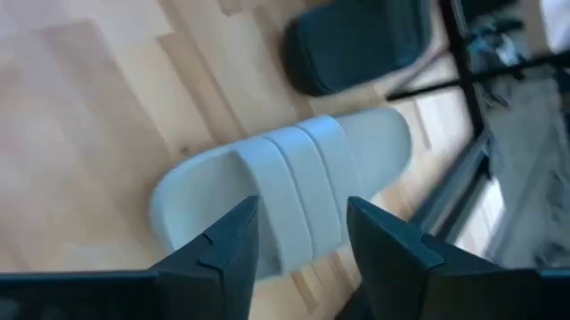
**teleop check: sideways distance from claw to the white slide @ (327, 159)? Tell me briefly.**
Should be 2.0cm right.

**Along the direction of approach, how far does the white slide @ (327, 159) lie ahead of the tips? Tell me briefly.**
About 10.2cm.

